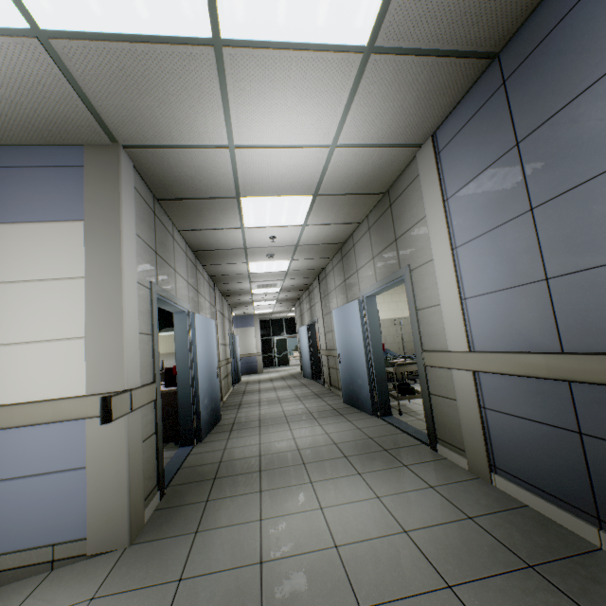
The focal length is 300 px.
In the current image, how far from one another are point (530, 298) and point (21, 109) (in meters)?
3.94

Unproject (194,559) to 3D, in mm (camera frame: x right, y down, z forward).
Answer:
(-737, 1740, 2059)

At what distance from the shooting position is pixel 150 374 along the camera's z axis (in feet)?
9.93

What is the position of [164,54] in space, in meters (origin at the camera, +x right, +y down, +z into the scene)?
(-0.89, -1.60, 1.95)

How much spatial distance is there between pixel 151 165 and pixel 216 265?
379 centimetres

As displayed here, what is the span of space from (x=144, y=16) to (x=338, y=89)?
52.8 inches

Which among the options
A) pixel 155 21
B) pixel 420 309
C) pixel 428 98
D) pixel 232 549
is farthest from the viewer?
pixel 420 309

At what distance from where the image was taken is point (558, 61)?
1.82m

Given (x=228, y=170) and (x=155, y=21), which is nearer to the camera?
(x=155, y=21)

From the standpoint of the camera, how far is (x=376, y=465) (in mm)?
3250

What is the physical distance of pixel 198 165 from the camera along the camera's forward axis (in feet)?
10.2

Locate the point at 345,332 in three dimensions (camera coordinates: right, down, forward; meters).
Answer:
(0.85, 0.60, 6.12)

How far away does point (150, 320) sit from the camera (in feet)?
10.4

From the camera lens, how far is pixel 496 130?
2.29 metres

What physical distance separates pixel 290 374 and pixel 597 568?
42.8 feet

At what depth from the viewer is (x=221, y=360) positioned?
8.44 m

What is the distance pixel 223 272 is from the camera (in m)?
7.40

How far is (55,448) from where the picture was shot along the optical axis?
2.32 m

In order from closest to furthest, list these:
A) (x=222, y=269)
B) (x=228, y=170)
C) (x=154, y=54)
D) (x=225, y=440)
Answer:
1. (x=154, y=54)
2. (x=228, y=170)
3. (x=225, y=440)
4. (x=222, y=269)

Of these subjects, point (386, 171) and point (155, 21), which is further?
point (386, 171)

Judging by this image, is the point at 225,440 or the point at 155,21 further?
the point at 225,440

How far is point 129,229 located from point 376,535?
316 centimetres

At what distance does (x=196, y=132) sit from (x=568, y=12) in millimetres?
2627
